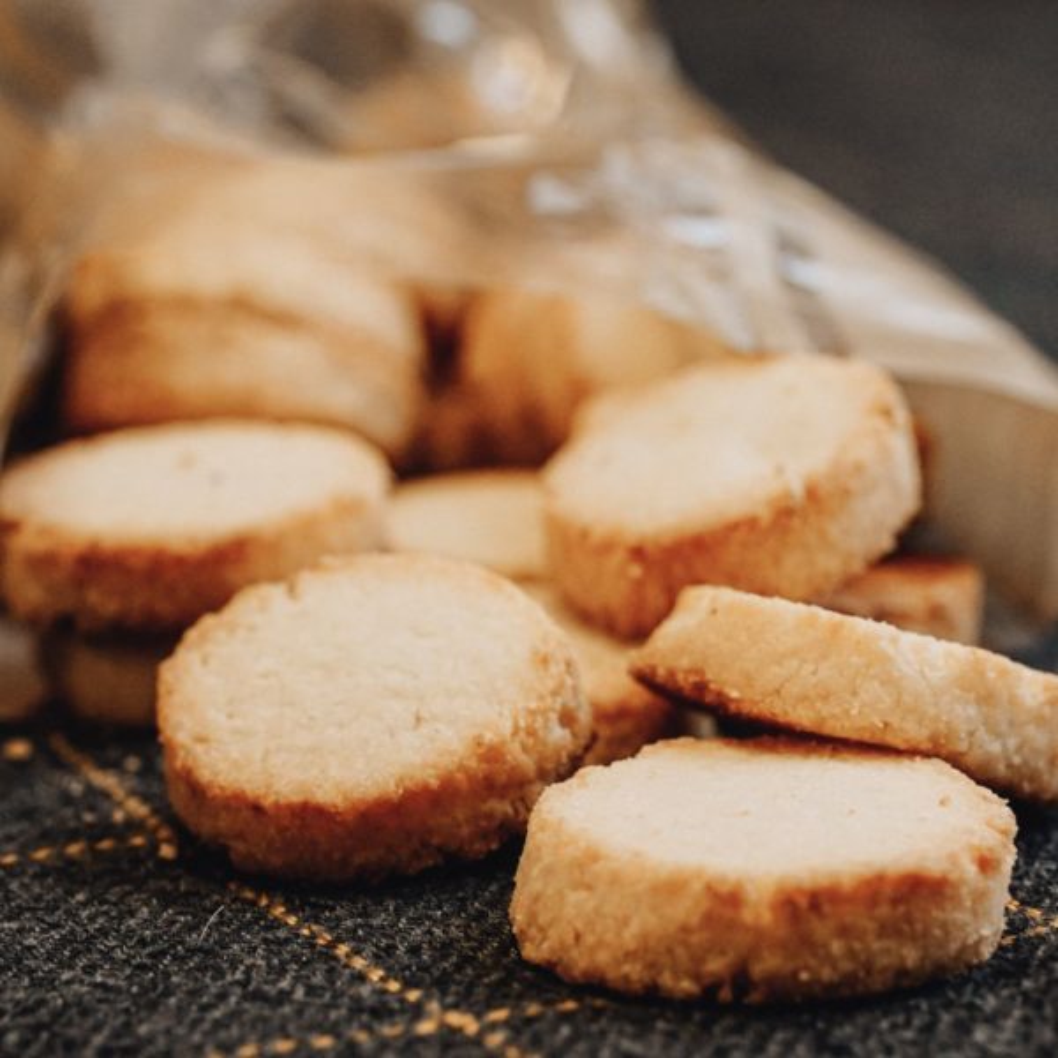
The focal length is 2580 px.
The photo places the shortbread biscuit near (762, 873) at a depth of 22.5 centimetres.
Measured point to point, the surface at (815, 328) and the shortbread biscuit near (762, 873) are 11.3 centimetres apart.
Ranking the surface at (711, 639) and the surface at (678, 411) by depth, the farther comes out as the surface at (678, 411).
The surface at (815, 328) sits 32.3 centimetres from the camera.
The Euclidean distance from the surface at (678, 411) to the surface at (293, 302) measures 5.3 centimetres.
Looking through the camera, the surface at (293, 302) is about 32.9 centimetres away.
